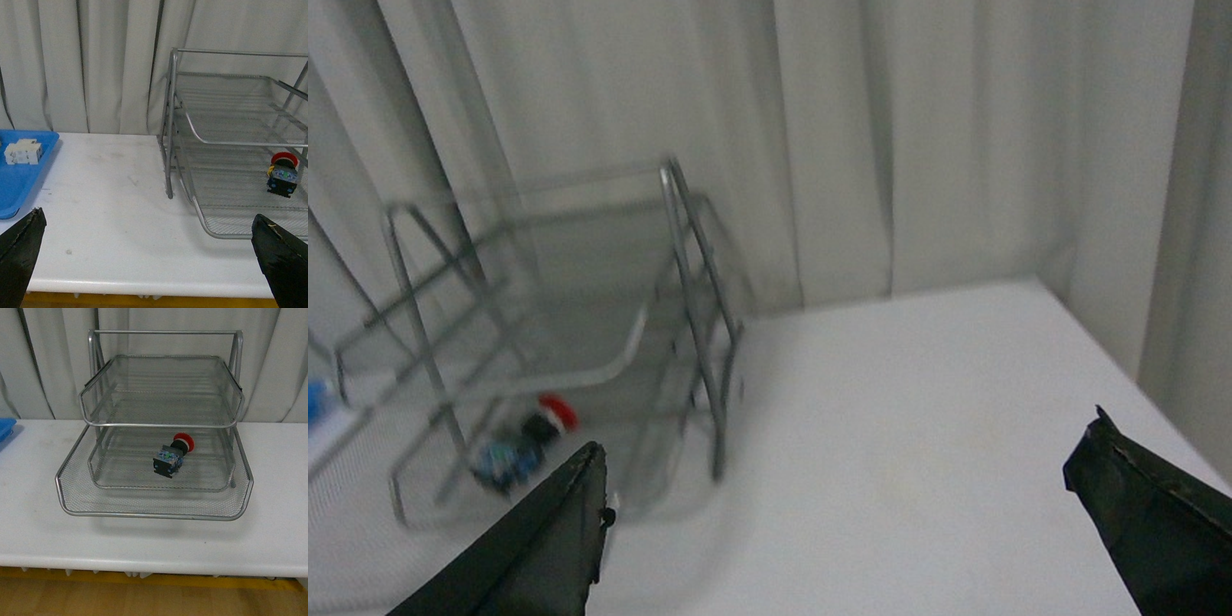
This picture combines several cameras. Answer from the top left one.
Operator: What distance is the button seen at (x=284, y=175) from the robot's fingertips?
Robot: About 374 mm
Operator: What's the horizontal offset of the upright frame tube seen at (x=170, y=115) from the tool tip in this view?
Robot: 90 mm right
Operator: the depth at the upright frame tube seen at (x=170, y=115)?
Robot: About 508 mm
